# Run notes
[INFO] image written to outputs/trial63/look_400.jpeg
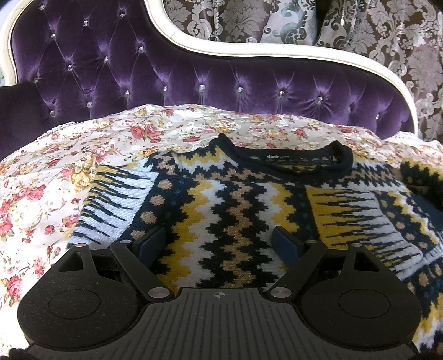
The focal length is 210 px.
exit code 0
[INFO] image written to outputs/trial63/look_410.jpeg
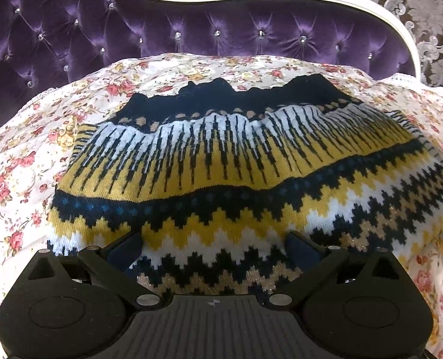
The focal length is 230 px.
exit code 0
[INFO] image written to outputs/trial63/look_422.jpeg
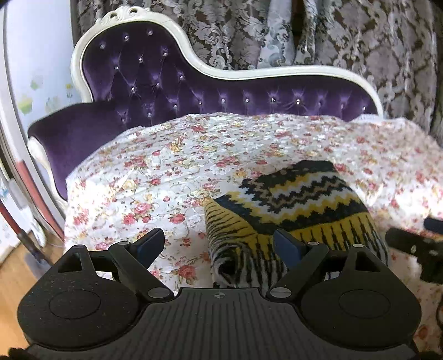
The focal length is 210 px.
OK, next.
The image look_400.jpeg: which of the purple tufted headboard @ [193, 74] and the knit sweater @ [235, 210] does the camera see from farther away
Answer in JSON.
{"answer": "purple tufted headboard"}

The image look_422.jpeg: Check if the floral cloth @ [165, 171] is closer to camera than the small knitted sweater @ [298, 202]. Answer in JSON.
{"answer": false}

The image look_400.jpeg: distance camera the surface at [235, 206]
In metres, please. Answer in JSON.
{"answer_m": 0.156}

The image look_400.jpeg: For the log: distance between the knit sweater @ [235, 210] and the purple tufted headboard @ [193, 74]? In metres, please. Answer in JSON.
{"answer_m": 0.391}

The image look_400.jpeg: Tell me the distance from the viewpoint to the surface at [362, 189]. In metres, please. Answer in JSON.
{"answer_m": 0.184}

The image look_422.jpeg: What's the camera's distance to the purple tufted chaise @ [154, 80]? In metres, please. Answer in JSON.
{"answer_m": 0.680}

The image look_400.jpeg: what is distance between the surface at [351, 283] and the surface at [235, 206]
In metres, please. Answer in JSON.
{"answer_m": 0.107}

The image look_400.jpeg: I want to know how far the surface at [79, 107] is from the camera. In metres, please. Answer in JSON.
{"answer_m": 0.400}

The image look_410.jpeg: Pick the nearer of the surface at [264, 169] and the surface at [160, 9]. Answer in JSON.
{"answer": "surface at [264, 169]"}

